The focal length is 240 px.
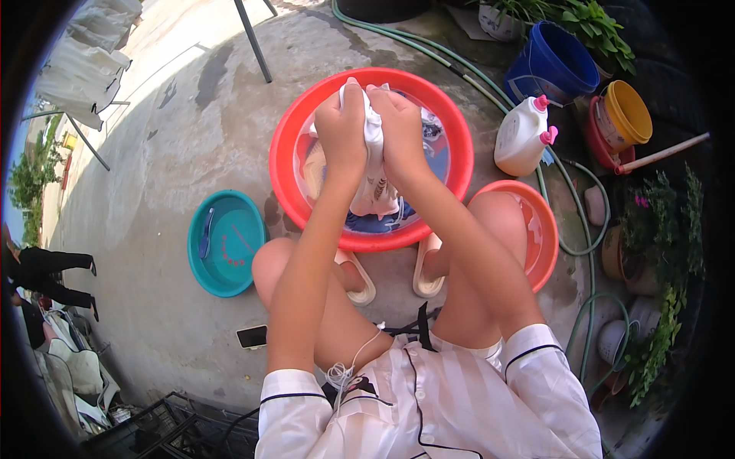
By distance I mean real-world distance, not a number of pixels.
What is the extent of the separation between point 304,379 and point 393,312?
0.537 meters

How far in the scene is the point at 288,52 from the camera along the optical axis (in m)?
0.910

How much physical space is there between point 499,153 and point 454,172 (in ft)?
0.856

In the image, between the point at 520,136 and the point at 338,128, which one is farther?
the point at 520,136

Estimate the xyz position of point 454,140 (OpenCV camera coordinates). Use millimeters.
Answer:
(271, -259, 631)

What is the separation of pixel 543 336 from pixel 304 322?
276 millimetres

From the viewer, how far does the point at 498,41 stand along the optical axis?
2.400 feet

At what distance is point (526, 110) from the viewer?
1.847ft

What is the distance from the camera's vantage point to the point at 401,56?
0.830m

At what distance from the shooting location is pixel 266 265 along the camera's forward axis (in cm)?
28.7

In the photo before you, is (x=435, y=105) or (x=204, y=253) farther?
(x=204, y=253)

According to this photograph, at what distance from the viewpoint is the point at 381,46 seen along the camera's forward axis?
849 mm

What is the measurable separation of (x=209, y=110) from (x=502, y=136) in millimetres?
1345

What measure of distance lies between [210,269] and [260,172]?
0.419 meters

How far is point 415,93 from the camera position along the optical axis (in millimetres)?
661

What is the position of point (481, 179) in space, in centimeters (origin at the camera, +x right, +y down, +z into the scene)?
(41.9, -16.8, 74.8)

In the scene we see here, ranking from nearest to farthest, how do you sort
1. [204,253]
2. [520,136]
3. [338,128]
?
1. [338,128]
2. [520,136]
3. [204,253]

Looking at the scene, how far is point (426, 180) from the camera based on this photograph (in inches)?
8.98

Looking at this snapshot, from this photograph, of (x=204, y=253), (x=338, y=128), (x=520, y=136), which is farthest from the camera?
(x=204, y=253)

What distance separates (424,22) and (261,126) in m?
0.976

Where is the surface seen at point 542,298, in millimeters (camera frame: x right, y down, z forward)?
(656, 260, 649)

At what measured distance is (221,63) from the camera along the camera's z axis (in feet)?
3.169
